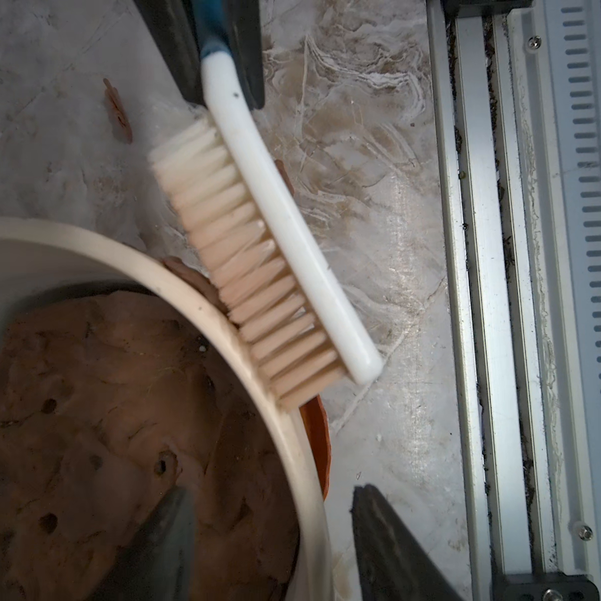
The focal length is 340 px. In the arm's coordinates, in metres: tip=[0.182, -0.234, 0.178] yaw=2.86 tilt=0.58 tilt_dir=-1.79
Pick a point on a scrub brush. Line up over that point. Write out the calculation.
Scrub brush: pixel (307, 339)
Where the gripper would land: (285, 406)
Gap right in the image: about 0.009 m
Gap up in the image: about 0.042 m
Image right, in the arm's axes = (cos(yaw), sin(yaw)) = (cos(2.86), sin(2.86)) = (-0.961, 0.278)
Image up, in the arm's axes = (-sin(yaw), cos(yaw)) = (-0.278, -0.961)
Move = gap right * image right + gap up * image up = 0.009 * (-0.961, 0.278) + 0.042 * (-0.278, -0.961) = (-0.020, -0.038) m
New position = tip + move = (0.182, -0.234) + (-0.020, -0.038) = (0.162, -0.272) m
Length of the move = sqrt((-0.020)^2 + (-0.038)^2) = 0.043 m
Lined up before the move (within 0.02 m)? 0.043 >= 0.02, so no
